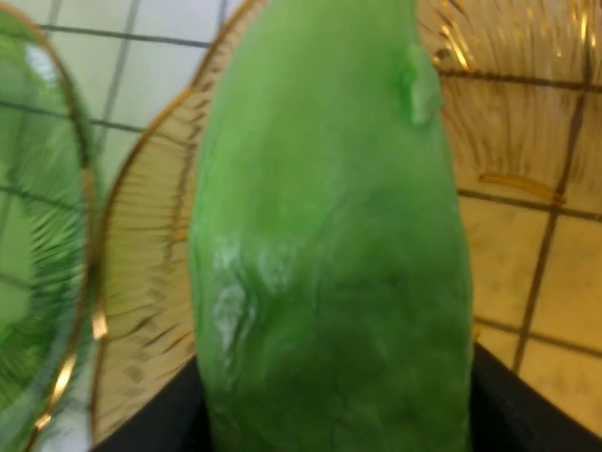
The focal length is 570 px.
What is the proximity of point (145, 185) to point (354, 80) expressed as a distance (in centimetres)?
14.2

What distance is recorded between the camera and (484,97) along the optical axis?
7.70 inches

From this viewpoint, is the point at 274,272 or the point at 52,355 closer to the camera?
the point at 274,272

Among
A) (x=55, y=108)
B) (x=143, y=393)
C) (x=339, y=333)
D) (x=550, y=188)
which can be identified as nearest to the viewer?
(x=339, y=333)

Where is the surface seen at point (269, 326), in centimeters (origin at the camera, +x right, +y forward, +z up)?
(-0.4, 7.9, -1.4)

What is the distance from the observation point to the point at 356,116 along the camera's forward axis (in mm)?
81

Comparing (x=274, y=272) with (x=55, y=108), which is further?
(x=55, y=108)

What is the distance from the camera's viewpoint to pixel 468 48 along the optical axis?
19.7cm

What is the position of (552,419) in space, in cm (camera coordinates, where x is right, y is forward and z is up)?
(3.7, 8.2, -2.8)

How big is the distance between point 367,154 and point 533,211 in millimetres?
127

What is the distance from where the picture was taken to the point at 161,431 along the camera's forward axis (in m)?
0.082

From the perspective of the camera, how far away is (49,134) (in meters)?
0.276

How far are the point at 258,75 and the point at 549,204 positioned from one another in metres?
0.134

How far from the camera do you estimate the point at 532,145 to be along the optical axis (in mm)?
189

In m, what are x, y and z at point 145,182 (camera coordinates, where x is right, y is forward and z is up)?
(-0.056, 0.208, 0.016)

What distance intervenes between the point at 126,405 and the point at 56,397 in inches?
1.68

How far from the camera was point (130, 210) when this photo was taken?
0.693ft

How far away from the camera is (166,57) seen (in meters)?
0.260

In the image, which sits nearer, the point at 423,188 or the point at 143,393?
the point at 423,188

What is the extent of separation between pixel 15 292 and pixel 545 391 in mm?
232

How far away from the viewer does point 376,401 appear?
3.14 inches

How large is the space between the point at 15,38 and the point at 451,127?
0.657ft

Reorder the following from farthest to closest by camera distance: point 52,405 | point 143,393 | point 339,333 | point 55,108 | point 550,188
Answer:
point 55,108, point 52,405, point 143,393, point 550,188, point 339,333
